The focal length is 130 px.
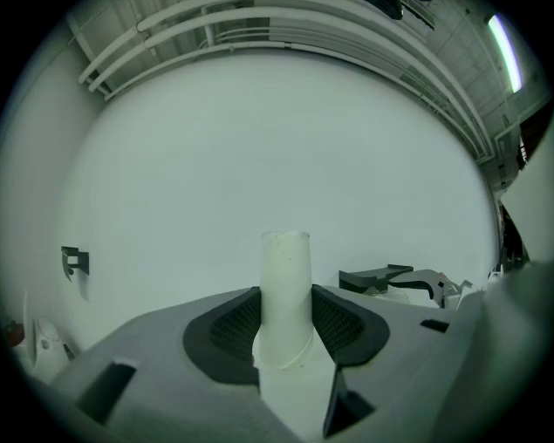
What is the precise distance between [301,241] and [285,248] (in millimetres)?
15

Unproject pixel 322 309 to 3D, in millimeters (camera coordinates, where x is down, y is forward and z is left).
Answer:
(68, 88, -35)

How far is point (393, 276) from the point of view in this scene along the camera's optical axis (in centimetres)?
20.5

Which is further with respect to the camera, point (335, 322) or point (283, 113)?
point (283, 113)

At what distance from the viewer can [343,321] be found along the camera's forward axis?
6.3 centimetres

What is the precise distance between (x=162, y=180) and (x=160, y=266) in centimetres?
25.5

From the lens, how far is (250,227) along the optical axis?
1.005ft

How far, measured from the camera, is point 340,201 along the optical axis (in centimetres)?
32.8

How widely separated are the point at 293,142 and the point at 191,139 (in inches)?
13.44

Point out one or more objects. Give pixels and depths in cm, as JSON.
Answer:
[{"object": "tube", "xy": [283, 265], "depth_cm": 10.2}]

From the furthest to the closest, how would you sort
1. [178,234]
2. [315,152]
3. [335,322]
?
[315,152] > [178,234] > [335,322]

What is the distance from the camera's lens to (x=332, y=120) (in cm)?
40.4

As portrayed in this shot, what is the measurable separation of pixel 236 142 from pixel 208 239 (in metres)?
0.294

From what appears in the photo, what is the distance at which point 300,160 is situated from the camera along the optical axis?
0.350 meters

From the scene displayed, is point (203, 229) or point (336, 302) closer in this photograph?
point (336, 302)

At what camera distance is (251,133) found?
1.211 feet

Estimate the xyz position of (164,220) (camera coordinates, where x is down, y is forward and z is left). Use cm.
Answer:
(-0.3, 29.8, 30.8)

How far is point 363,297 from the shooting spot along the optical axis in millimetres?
73
